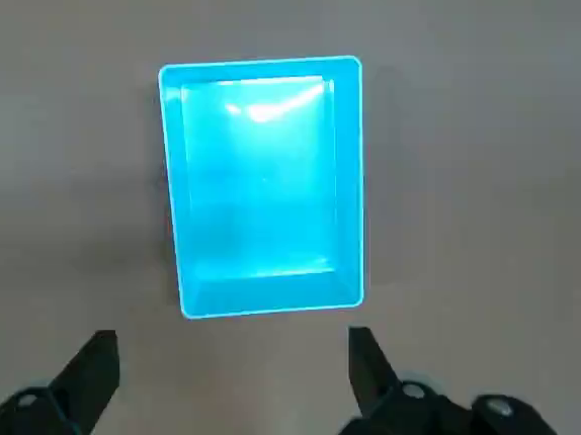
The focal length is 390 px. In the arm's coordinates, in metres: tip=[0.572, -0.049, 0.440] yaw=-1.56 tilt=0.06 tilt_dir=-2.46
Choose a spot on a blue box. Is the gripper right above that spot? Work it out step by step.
Blue box: at (262, 187)
Going straight down, the gripper lands at: (243, 184)
Error right in the picture ≈ 0.029 m
Error up in the picture ≈ -0.005 m
Picture right, in the arm's axes = (cos(yaw), sin(yaw)) = (cos(-1.56), sin(-1.56)) = (0.011, -1.000)
Picture up, in the arm's axes = (-sin(yaw), cos(yaw)) = (1.000, 0.011)
Move = error right × picture right + error up × picture up = 0.029 × (0.011, -1.000) + (-0.005) × (1.000, 0.011) = (-0.005, -0.029) m
Target = tip + move = (0.572, -0.049) + (-0.005, -0.029) = (0.567, -0.078) m
Length of the move = √((-0.005)² + (-0.029)²) = 0.029 m
Lined up (within 0.02 m)? 0.029 ≥ 0.02, so no
